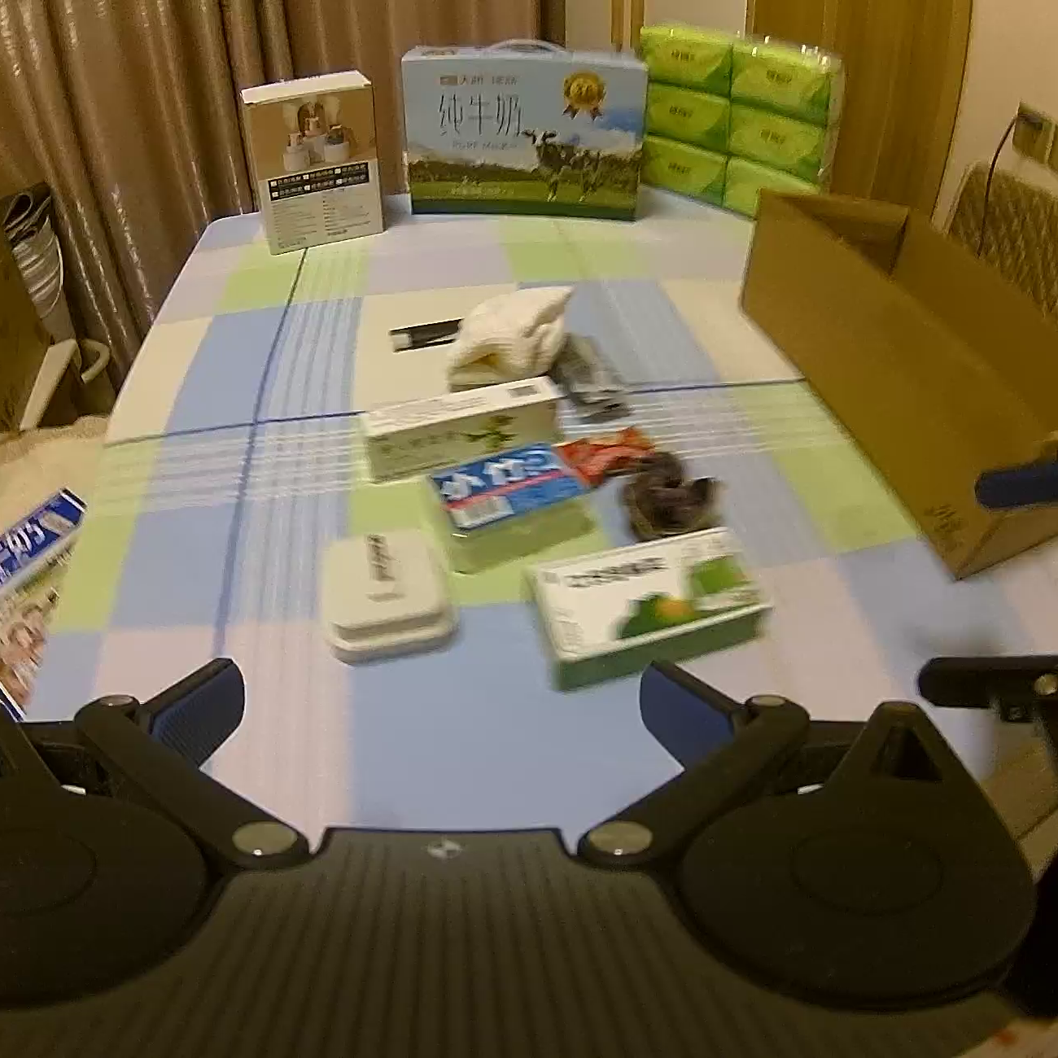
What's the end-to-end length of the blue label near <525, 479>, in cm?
Probably 7.6 cm.
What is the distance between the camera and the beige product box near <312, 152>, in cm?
It's about 55.0 cm away.
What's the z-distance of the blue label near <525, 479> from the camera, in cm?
34.2 cm, roughly.
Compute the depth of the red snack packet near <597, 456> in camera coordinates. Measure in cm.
The camera is 37.7 cm from the red snack packet near <597, 456>.
